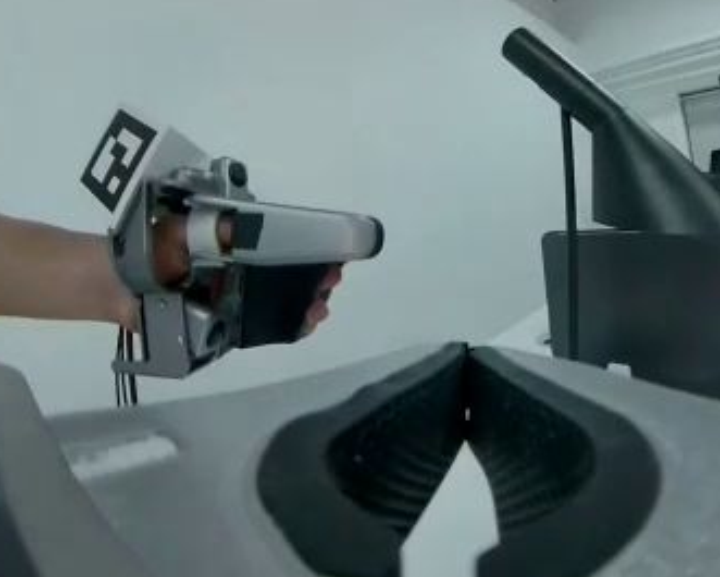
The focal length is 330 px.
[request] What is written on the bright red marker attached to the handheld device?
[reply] The marker is black and white, not red.
[request] Tell me the distance from the viewpoint to the point @ (614, 153). [cm] Roughly is fine.
[reply] It's roughly 22 centimetres from the lens.
[request] What's the 3D distance the point @ (614, 153) to the point at (188, 366) in cm? Roughly is fine.
[reply] About 37 centimetres apart.
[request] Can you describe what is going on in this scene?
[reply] An arm reaches in from the left, with a hand holding a grey and black device that has a black-and-white square marker on it. Dark gripper fingers are in the foreground, and dark equipment stands on the right. A plain pale wall fills much of the background.
[request] What distance is the point at (536, 327) from the camera at in cm? Roughly is fine.
[reply] Looks like 75 centimetres.
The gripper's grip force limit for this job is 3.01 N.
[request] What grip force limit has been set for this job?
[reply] The grip force limit is 3.01 N.
[request] What's farther from the viewpoint: the point at (405, 379) or the point at (242, 53)?
[reply] The point at (242, 53) is the more distant one.
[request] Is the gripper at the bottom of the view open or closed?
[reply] The gripper looks closed, with its finger tips meeting.
